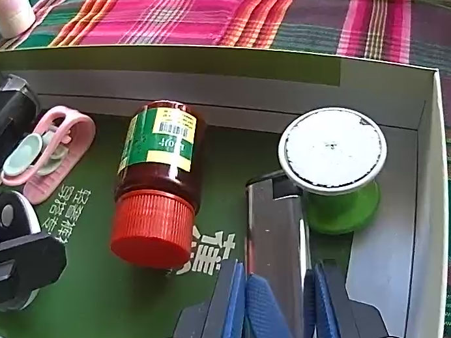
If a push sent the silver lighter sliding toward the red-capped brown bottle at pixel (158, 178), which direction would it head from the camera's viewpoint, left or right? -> left
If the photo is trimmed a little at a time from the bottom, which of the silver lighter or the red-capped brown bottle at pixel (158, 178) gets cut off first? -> the silver lighter
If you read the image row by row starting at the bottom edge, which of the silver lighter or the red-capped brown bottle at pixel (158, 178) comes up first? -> the silver lighter
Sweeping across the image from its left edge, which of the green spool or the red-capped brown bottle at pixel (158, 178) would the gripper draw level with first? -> the red-capped brown bottle
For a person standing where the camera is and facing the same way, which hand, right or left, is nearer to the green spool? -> right
